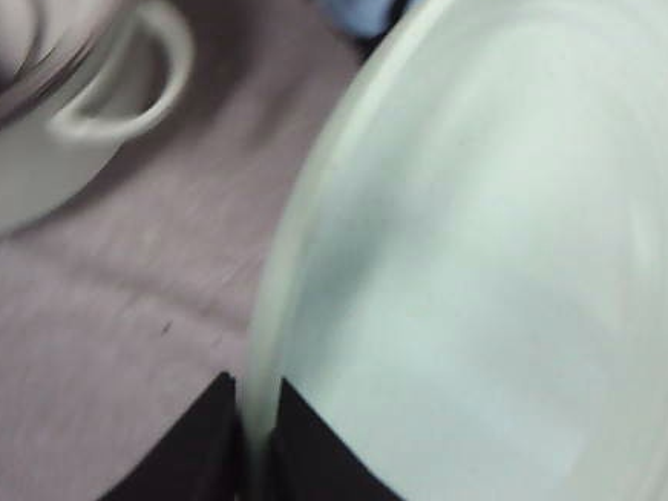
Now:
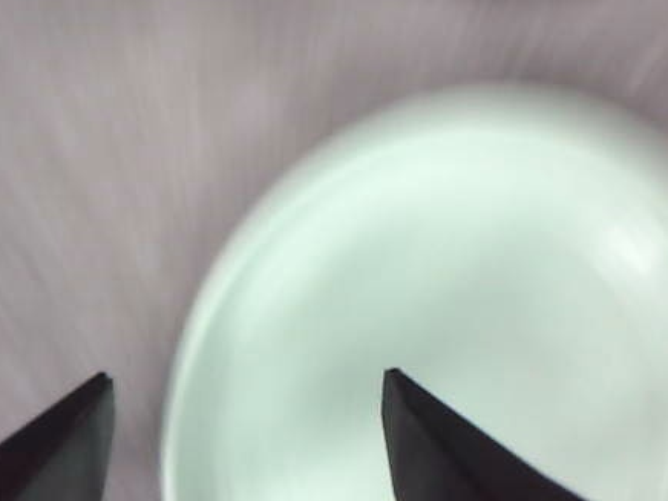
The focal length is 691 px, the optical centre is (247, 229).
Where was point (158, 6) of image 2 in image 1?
out of view
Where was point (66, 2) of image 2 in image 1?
out of view
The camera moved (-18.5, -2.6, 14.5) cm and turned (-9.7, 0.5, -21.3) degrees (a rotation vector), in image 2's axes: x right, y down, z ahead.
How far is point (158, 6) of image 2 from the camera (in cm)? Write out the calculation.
Same point in image 1: out of view, so can't triangulate
Depth ≈ 21.7 cm
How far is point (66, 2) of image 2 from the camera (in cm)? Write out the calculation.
Same point in image 1: out of view, so can't triangulate
Depth ≈ 21.2 cm
